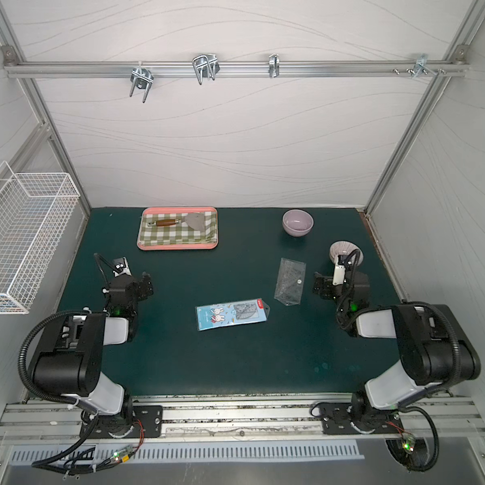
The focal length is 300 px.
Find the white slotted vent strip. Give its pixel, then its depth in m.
(138, 452), 0.713 m
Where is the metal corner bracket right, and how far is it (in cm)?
(421, 61), 77.8 cm
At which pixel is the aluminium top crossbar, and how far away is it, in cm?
(11, 68), 78.1 cm
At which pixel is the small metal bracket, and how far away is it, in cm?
(274, 69), 79.4 cm
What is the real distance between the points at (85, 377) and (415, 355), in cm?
52.3
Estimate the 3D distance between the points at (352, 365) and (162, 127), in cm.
93.9
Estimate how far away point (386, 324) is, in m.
0.601
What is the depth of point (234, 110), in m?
0.936
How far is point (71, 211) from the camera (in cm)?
77.9
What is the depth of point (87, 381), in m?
0.447
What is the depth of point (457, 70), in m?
0.804
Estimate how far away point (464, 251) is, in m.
0.799
